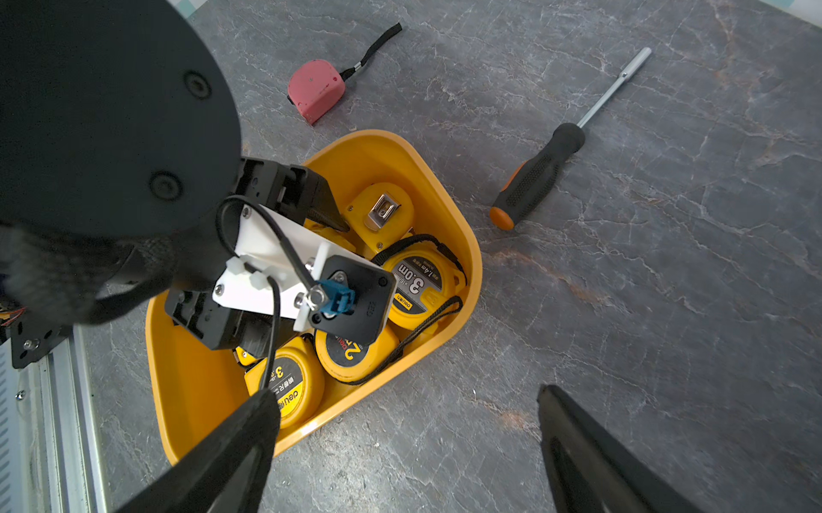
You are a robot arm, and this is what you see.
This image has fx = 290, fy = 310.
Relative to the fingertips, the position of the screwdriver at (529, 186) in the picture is higher.
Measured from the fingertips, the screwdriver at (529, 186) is 18.1 centimetres away.
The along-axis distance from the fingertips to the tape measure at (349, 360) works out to 9.3 centimetres.
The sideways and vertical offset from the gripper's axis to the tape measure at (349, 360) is 4.3 centimetres to the left and 7.7 centimetres down.
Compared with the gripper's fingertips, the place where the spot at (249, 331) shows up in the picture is higher.
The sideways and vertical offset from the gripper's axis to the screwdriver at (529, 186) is 9.2 centimetres to the right and 3.0 centimetres up.
